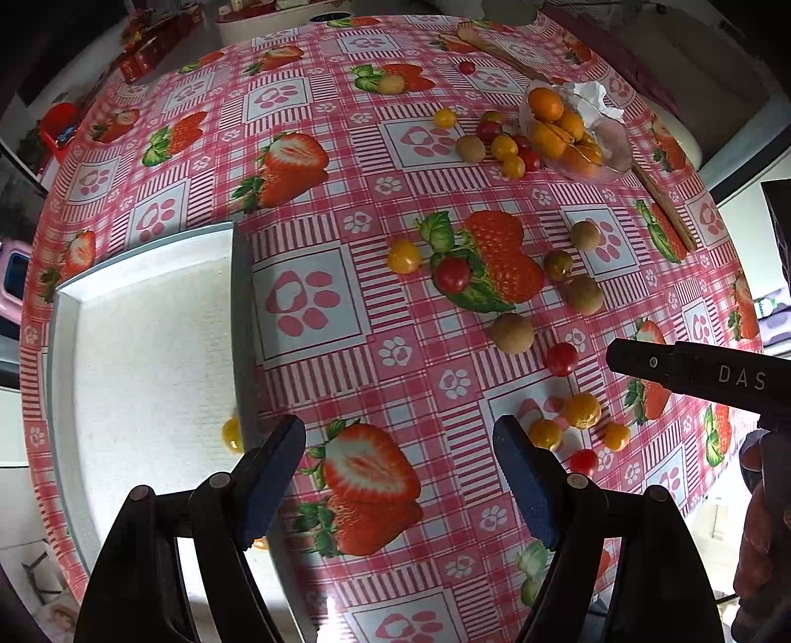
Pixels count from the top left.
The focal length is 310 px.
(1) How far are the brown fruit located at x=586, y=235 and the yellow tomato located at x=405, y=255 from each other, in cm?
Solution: 14.5 cm
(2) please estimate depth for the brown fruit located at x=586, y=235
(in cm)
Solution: 19.5 cm
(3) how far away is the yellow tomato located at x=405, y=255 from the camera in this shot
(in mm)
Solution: 181 mm
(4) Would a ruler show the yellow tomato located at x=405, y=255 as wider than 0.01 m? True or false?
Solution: true
